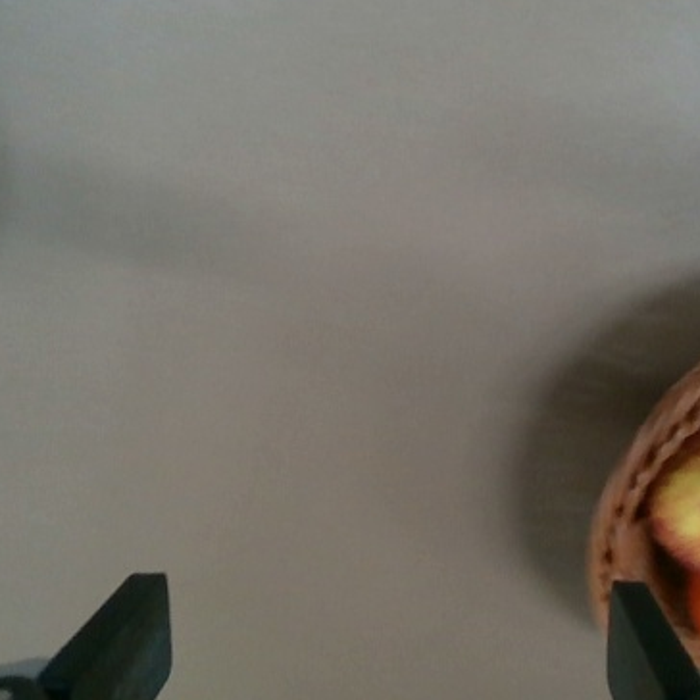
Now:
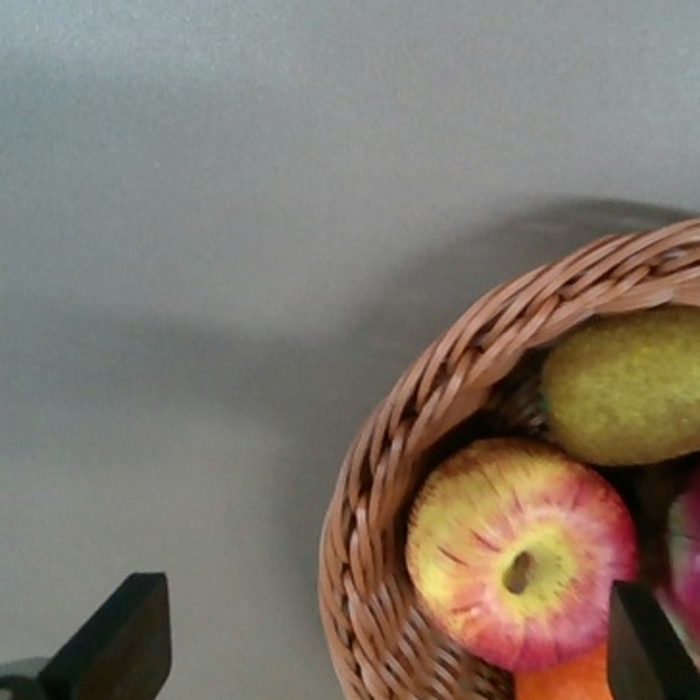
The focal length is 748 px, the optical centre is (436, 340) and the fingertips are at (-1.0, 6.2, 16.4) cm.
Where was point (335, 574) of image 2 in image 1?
[609, 512]
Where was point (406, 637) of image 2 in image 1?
[646, 558]
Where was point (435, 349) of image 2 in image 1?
out of view
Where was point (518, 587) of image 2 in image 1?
out of view
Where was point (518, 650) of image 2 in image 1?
out of view
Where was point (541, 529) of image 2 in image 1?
out of view
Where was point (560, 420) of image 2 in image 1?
out of view
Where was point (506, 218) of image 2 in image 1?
out of view
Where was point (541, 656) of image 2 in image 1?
out of view
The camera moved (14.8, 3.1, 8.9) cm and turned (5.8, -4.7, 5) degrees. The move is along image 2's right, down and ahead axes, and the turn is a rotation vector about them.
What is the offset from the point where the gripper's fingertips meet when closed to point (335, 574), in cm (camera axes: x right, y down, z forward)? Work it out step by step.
Match in image 1: (609, 512)
Lens distortion: small
With the camera's turn undone = (609, 512) rotated by (-5.8, 4.7, -5) degrees = (700, 580)
Shift in x = 700 − 335 = 365 px
Pixels from centre = 700 − 436 = 264 px
Depth = (focal length × move right − pixels from centre × move ahead) ÷ shift = (748 × 14.8 − 264 × 8.9) ÷ 365 = (11070.4 − 2349.6) ÷ 365 = 8720.8 ÷ 365 = 23.9 cm
Right of the camera = (x − centre x) × depth ÷ focal length = (335 − 436) × 23.9 ÷ 748 = -3.2 cm
Down from the camera = (y − centre y) × depth ÷ focal length = (574 − 340) × 23.9 ÷ 748 = 7.5 cm
Offset = (right, down, depth) − fingertips = (-3.2, 7.5, 23.9) − (-1.0, 6.2, 16.4) = (-2.2, 1.3, 7.5) cm
Between the fingers? no
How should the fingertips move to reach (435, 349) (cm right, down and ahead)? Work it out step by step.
Match in image 1: out of view, so can't triangulate
Estimated depth ≈ 21.5 cm
Right of the camera = (x − centre x) × depth ÷ focal length = (435 − 436) × 21.5 ÷ 748 = 0.0 cm
Down from the camera = (y − centre y) × depth ÷ focal length = (349 − 340) × 21.5 ÷ 748 = 0.3 cm
Offset = (right, down, depth) − fingertips = (0.0, 0.3, 21.5) − (-1.0, 6.2, 16.4) = (1.0, -5.9, 5.1) cm
Between the fingers? no
